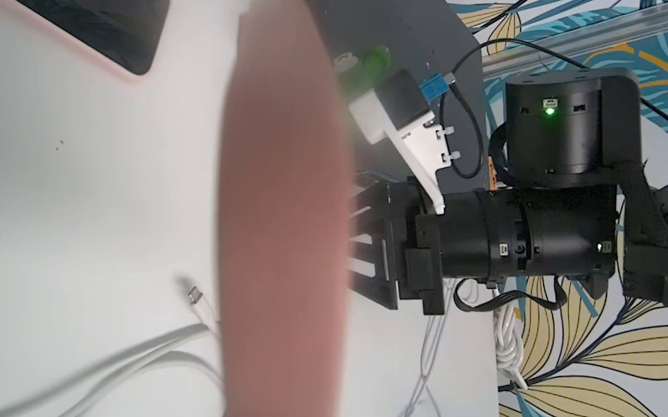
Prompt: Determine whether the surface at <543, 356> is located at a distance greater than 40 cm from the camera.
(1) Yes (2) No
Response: 1

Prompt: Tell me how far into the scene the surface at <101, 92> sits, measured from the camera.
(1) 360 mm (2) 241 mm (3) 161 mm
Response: 2

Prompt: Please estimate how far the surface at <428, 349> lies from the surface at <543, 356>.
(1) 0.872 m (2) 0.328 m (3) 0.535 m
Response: 2

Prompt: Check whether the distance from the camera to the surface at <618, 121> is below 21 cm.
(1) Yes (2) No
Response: 2

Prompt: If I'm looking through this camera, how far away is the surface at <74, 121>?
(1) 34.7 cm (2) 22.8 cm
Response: 2

